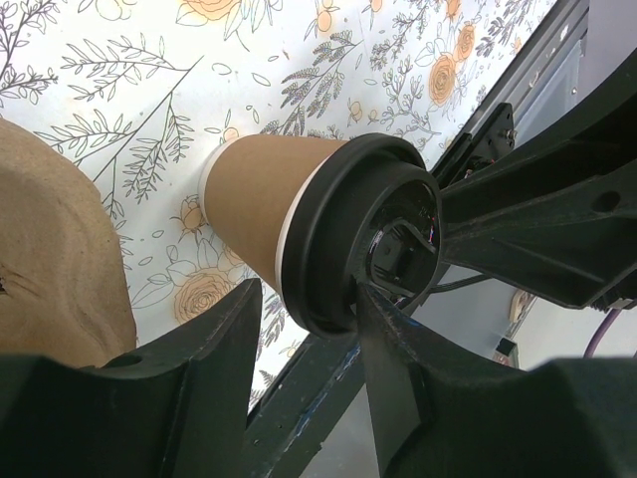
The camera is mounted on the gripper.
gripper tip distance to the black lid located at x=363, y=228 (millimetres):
35
